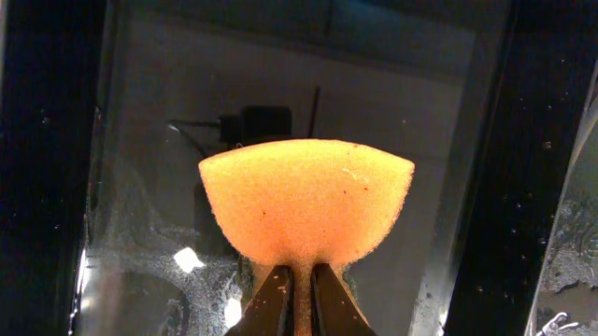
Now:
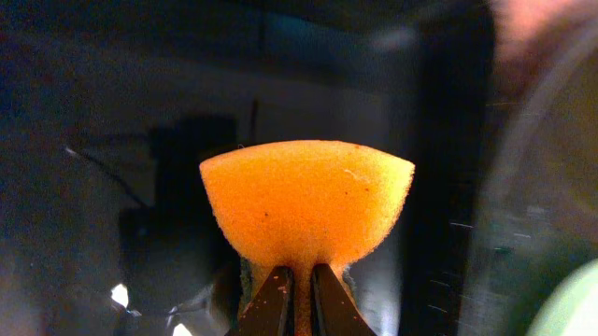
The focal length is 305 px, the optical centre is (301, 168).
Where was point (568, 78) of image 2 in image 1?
out of view
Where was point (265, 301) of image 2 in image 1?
on the gripper
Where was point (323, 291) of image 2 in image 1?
on the gripper
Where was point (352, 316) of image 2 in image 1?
on the gripper
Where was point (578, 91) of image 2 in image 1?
out of view
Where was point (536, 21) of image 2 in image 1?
out of view
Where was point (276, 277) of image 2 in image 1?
on the gripper
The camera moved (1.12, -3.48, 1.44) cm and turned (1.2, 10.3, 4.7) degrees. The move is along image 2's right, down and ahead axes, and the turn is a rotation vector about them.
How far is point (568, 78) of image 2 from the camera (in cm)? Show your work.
Same point in image 1: out of view, so can't triangulate
Depth: about 17.8 cm
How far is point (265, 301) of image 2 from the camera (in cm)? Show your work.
Same point in image 1: it moves with the camera, so can't triangulate
Depth: about 6.7 cm
